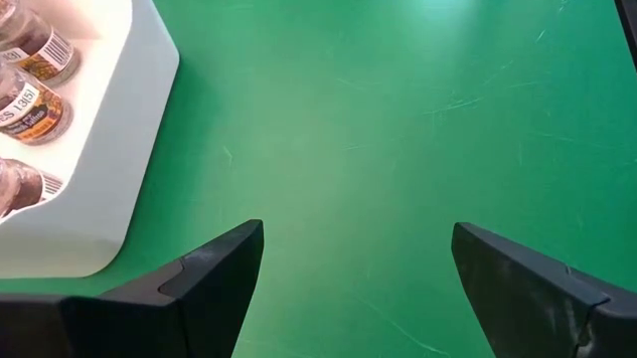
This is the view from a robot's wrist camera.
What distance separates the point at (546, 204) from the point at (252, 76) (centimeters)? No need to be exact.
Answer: Roughly 21 centimeters
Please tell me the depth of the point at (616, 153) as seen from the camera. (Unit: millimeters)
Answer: Roughly 191 millimeters
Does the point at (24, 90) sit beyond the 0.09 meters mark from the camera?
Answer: Yes
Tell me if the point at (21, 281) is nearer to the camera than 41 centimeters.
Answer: Yes
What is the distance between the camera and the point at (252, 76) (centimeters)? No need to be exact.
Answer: Roughly 23 centimeters
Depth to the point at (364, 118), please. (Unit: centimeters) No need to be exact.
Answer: Roughly 21 centimeters
